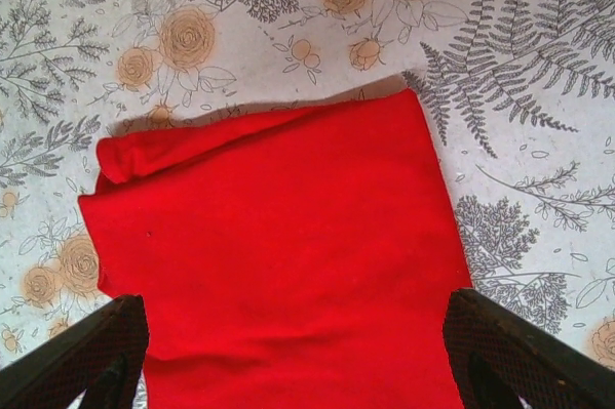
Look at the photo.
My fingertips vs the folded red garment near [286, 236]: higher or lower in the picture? Lower.
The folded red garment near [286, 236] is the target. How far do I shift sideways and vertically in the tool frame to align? 3 mm left, 63 mm down.
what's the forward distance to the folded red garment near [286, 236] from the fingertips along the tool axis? 120 mm.
